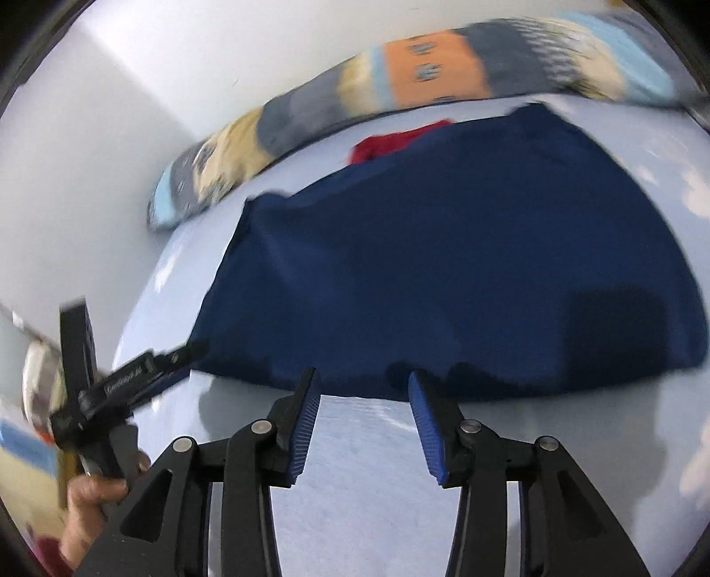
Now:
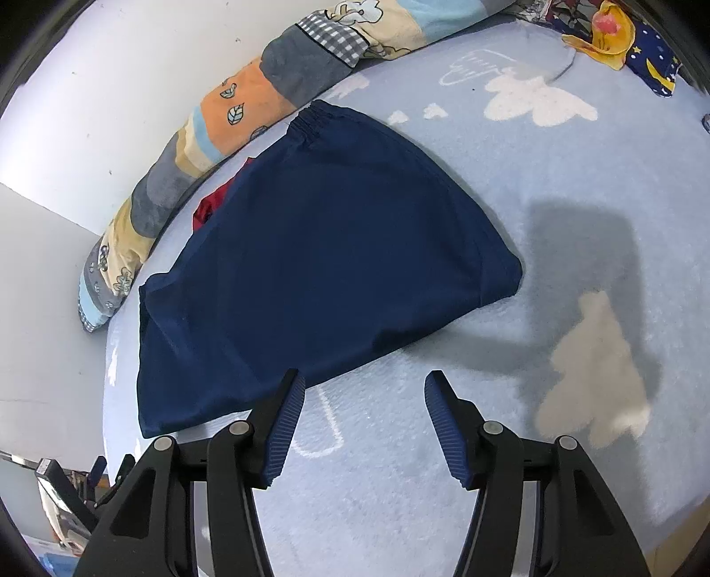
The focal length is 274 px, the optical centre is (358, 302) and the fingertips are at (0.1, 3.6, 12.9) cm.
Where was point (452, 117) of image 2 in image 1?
[662, 189]
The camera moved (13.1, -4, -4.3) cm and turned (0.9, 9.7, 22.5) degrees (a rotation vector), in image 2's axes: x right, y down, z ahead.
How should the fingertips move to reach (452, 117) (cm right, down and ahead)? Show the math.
Same point in image 1: (662, 189)
Lens distortion: too large to triangulate
Estimated depth ≈ 21.4 cm
Right of the camera ≈ 9.3 cm
Down from the camera ≈ -18.4 cm
From the fingertips = (right, down, depth) - fingertips = (9.3, -18.4, 21.4) - (0.1, 3.6, 12.9) = (9.2, -22.0, 8.5) cm
If I closed now, would that point be between the fingertips? no
